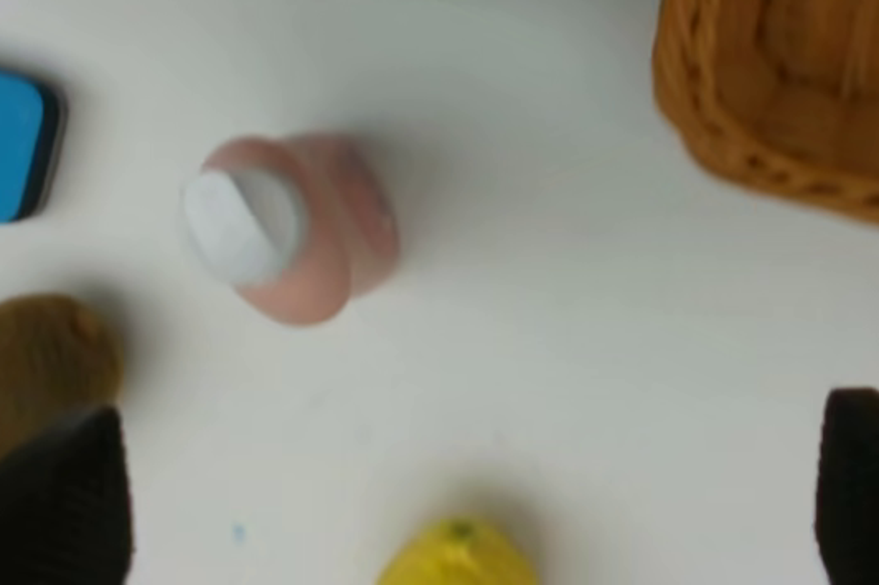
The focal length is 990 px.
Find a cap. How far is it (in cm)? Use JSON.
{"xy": [239, 219], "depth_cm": 22.5}
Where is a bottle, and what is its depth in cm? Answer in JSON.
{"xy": [333, 254], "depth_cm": 25.2}
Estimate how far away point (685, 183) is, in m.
0.330
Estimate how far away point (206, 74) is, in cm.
33.3
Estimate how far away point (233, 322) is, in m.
0.337
